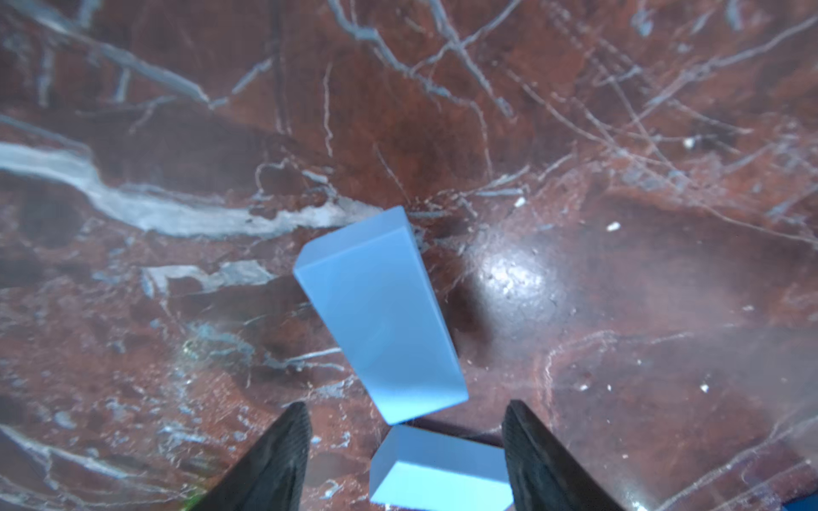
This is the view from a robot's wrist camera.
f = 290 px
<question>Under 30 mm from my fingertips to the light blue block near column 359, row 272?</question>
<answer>Nope.</answer>
